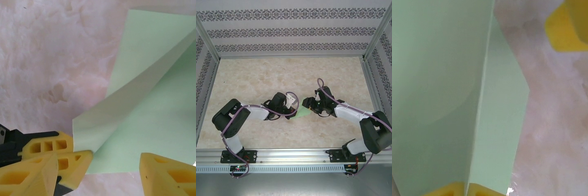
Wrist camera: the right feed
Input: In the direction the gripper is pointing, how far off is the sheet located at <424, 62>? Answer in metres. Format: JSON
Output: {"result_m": 0.058}
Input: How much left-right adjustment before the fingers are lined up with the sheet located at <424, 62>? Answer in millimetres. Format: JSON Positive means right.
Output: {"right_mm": -22}
